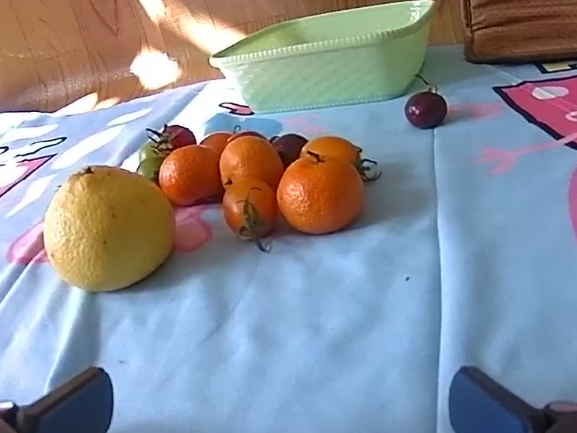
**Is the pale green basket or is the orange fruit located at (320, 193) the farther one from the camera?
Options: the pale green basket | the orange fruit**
the pale green basket

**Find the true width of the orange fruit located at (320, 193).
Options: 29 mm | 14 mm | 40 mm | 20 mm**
40 mm

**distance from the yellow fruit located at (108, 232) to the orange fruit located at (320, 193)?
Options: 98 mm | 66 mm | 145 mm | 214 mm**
98 mm

